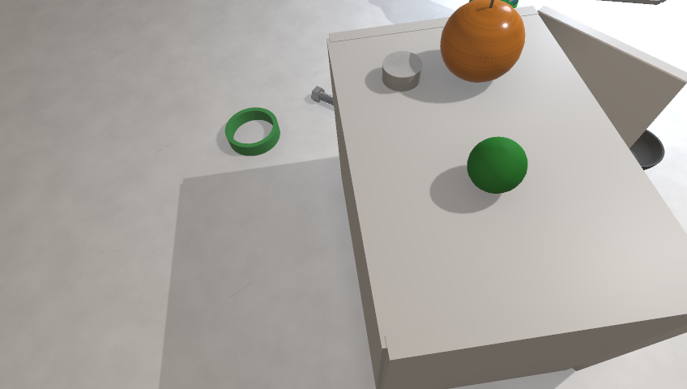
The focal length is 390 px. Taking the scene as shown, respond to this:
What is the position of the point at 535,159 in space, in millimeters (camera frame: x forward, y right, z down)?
(325, 158, -29)

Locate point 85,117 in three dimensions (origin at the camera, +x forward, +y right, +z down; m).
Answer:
(0.754, -0.493, -0.146)

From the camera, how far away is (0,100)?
0.795m

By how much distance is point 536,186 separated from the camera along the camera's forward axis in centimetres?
31.1

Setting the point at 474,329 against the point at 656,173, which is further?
the point at 656,173

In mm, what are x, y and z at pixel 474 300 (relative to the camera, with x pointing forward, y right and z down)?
(267, 88, 71)

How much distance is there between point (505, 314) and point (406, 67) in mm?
229

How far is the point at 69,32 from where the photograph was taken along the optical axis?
904mm

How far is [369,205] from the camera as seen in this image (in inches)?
12.24

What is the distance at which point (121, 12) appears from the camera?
936mm

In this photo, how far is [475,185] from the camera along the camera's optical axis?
315mm

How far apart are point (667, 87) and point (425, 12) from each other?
23.19 inches

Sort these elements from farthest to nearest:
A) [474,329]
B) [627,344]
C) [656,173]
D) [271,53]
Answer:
[271,53]
[656,173]
[627,344]
[474,329]

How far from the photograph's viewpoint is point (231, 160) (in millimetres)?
679

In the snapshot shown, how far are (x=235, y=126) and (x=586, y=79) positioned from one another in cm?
53.5

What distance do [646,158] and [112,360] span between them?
82.8 cm

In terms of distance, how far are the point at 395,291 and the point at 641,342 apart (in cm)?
25.3

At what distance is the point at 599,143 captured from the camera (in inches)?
13.01

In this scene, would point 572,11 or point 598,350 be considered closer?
point 598,350

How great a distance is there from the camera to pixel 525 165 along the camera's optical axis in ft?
0.927

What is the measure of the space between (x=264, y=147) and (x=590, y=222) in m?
0.506

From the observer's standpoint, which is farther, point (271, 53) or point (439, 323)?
point (271, 53)

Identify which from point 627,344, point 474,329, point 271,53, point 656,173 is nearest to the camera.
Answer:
point 474,329
